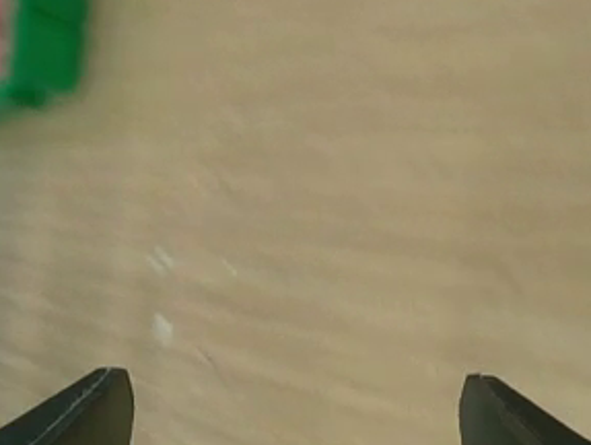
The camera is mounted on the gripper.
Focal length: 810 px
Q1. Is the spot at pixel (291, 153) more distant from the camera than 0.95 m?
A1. No

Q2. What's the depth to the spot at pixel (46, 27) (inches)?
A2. Around 22.8 in.

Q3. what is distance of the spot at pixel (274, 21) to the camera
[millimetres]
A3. It's 456 mm away.

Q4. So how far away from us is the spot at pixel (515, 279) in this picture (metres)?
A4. The depth is 0.323 m.

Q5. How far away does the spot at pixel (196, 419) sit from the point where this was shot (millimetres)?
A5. 455 mm, roughly.

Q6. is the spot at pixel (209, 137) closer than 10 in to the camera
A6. No

